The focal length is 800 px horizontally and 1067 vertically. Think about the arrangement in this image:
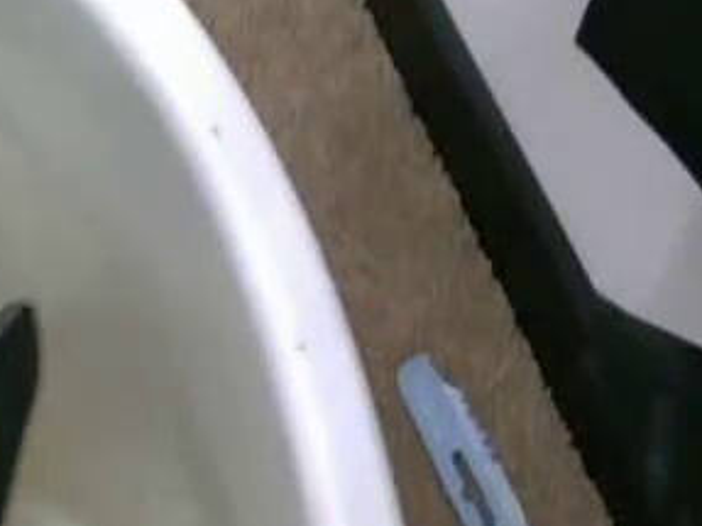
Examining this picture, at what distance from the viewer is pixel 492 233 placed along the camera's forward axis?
41.5cm

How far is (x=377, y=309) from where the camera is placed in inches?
16.02

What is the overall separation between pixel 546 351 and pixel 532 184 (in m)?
0.061

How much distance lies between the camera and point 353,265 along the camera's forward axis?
41.3cm

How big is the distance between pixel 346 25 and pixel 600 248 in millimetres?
180

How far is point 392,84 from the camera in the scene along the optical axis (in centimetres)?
45.6

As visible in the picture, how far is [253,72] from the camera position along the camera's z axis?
0.447 m

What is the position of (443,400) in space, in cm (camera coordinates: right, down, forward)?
(4.3, 5.0, 39.4)

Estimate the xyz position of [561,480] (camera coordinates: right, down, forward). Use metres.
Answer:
(0.097, 0.077, 0.388)

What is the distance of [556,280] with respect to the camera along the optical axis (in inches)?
15.01

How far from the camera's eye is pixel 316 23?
465 millimetres

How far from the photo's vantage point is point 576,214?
369 millimetres

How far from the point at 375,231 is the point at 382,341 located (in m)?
0.046

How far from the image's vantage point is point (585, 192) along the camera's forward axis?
14.09 inches

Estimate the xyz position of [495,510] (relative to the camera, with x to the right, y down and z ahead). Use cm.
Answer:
(6.5, 8.6, 37.8)
